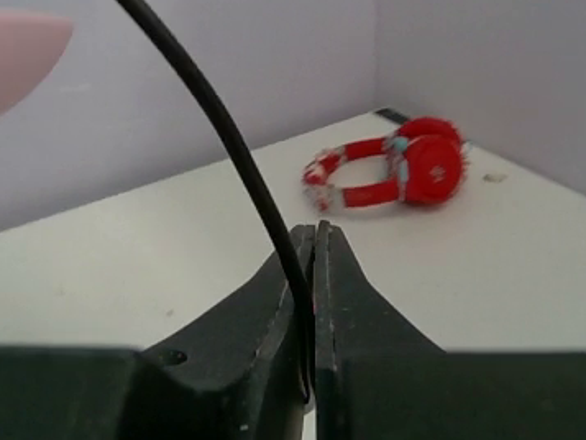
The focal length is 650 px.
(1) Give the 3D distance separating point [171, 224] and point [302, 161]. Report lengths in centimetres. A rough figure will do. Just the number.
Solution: 21
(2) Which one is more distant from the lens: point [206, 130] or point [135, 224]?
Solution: point [206, 130]
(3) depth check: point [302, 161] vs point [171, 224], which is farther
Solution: point [302, 161]
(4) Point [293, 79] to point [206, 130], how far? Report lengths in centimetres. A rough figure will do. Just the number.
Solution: 15
